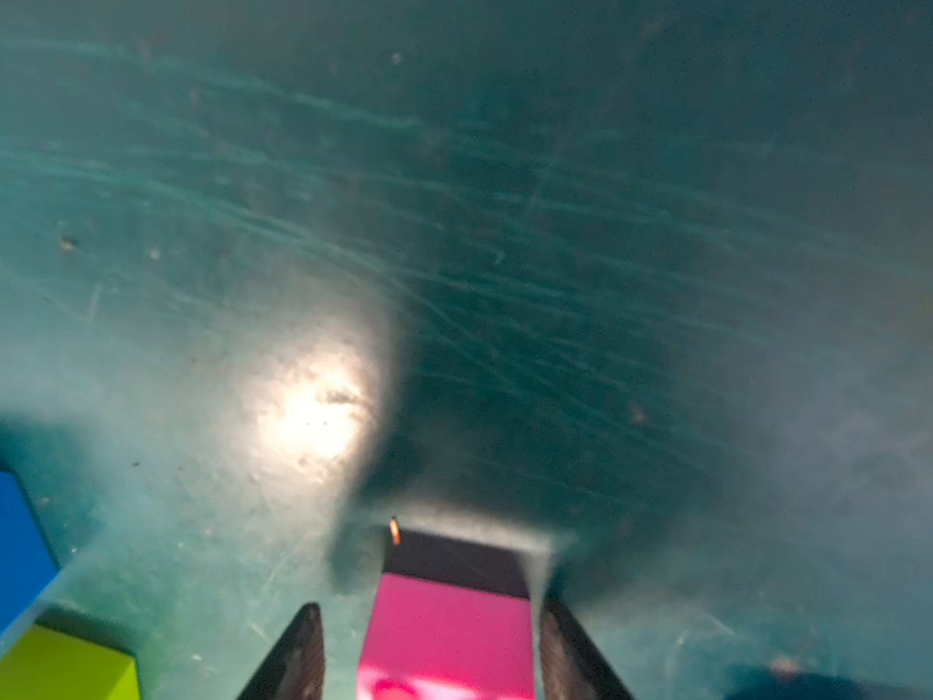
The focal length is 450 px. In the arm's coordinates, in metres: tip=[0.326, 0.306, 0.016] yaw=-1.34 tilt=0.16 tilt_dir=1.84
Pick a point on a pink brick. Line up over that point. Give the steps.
Pink brick: pixel (444, 649)
Going straight down, the gripper lands at: (442, 655)
Gap right in the image ≈ 0.001 m
Gap up in the image ≈ 0.014 m
Image right, in the arm's axes = (cos(yaw), sin(yaw)) = (cos(-1.34), sin(-1.34)) = (0.229, -0.973)
Image up, in the arm's axes = (-sin(yaw), cos(yaw)) = (0.973, 0.229)
Move = gap right · image right + gap up · image up = 0.001 · (0.229, -0.973) + 0.014 · (0.973, 0.229) = (0.014, 0.002) m
Goal = tip + move = (0.326, 0.306) + (0.014, 0.002) = (0.340, 0.308) m
Length of the move = √(0.014² + 0.002²) = 0.014 m
Already lined up (within 0.02 m)? 0.014 < 0.02, so yes
